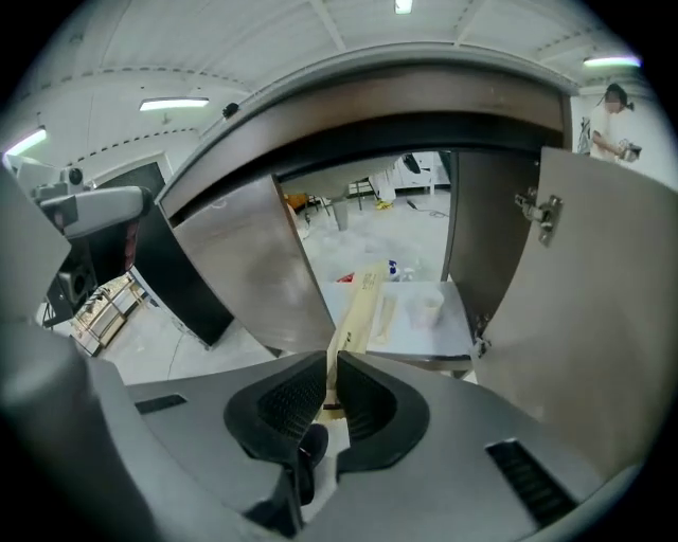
The additional distance from the camera to pixel (297, 200), beyond pixel (241, 364), is 221.8 cm.
The estimated depth of pixel (212, 248) from the camera is 31.3 cm.
The depth at pixel (475, 200) is 32.7 cm.
The z-distance from the camera to pixel (193, 253) is 34.8 cm.
Pixel (286, 282) appears at a camera distance of 31.2 cm.
